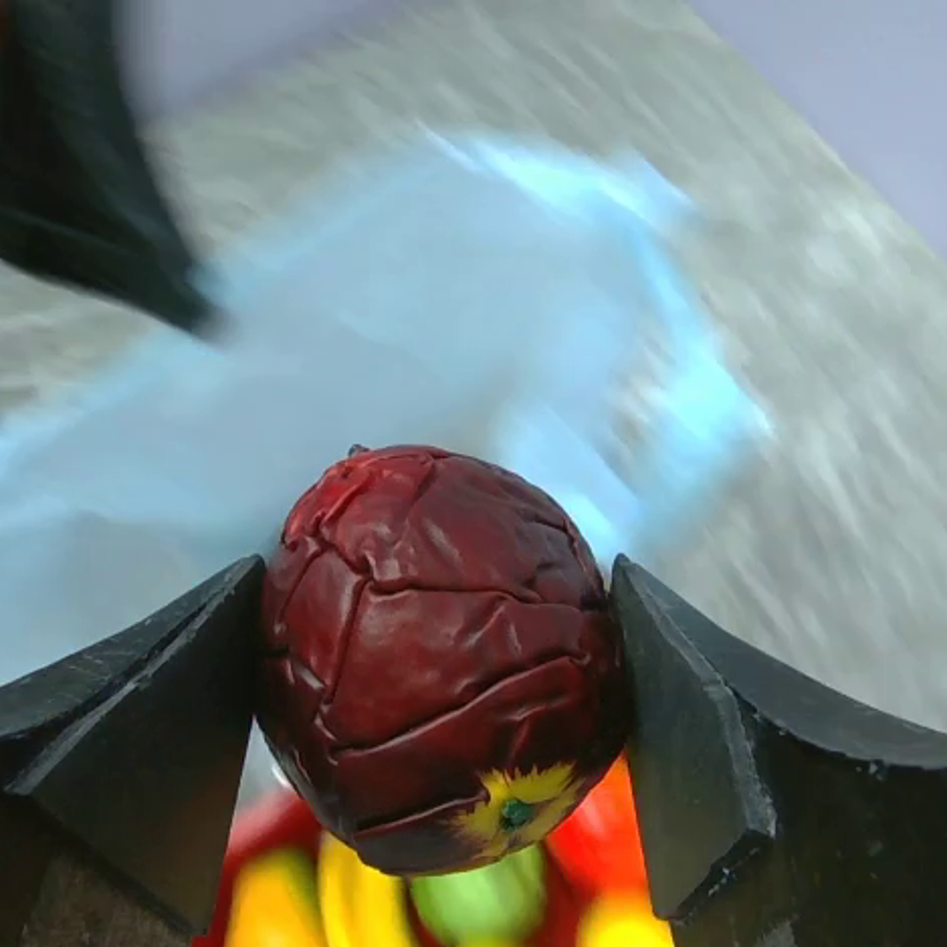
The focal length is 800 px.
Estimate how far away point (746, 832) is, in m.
0.073
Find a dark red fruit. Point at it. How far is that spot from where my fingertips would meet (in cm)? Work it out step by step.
Where the fingertips would meet: pixel (437, 579), depth ≈ 14.9 cm
Dark red fruit: pixel (441, 647), depth ≈ 11.1 cm
Forward = object depth - fingertip depth = 11.1 - 14.9 = -3.8 cm
Right of the fingertips ≈ 0.2 cm
Down from the fingertips ≈ 0.5 cm
Distance = √(forward² + right² + down²) = √((-3.8)² + 0.2² + 0.5²) = 3.8 cm
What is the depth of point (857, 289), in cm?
59.0
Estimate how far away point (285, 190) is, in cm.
68.3
